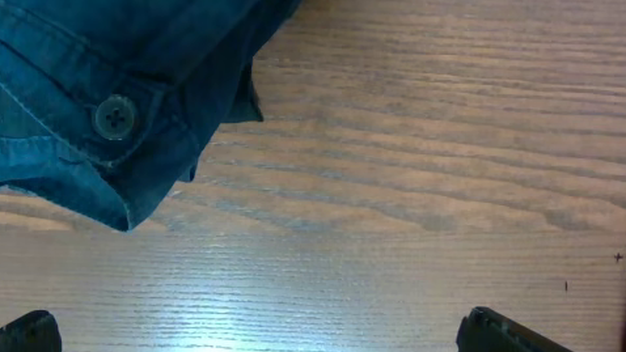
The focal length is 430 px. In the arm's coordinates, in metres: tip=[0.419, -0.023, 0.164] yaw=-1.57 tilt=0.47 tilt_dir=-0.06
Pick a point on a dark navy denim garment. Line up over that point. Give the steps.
Dark navy denim garment: pixel (46, 62)
Going straight down, the gripper lands at: (251, 239)
Gap right in the picture ≈ -0.075 m
Gap up in the picture ≈ 0.077 m
Picture right, in the arm's axes = (cos(yaw), sin(yaw)) = (cos(-1.57), sin(-1.57)) = (0.001, -1.000)
Picture up, in the arm's axes = (-sin(yaw), cos(yaw)) = (1.000, 0.001)
Move = gap right × picture right + gap up × picture up = -0.075 × (0.001, -1.000) + 0.077 × (1.000, 0.001) = (0.077, 0.075) m
Goal = tip + move = (0.419, -0.023) + (0.077, 0.075) = (0.496, 0.052) m
Length of the move = √(0.077² + 0.075²) = 0.107 m
Lined up before the move (within 0.02 m)? 0.107 ≥ 0.02, so no
